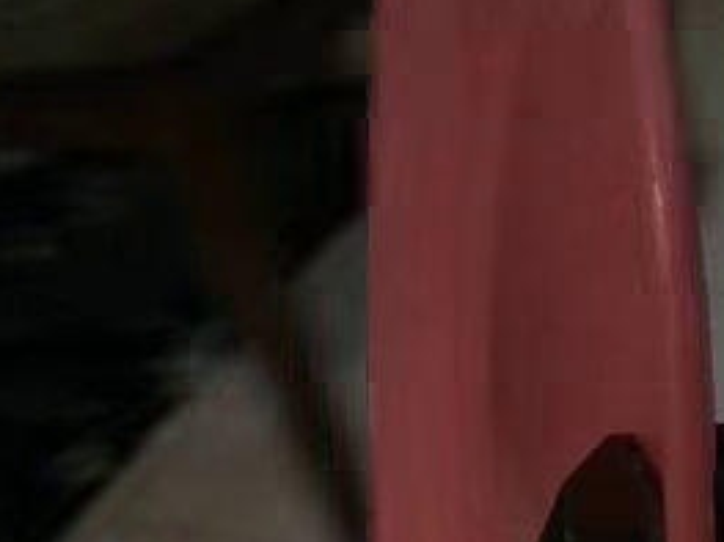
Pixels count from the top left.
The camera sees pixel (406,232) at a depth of 19.4 cm.
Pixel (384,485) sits 20.4 cm from the camera.
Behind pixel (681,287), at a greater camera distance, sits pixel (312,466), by 84.9 cm.
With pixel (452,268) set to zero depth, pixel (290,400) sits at 71.3 cm.
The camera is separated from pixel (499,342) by 16.6 cm.
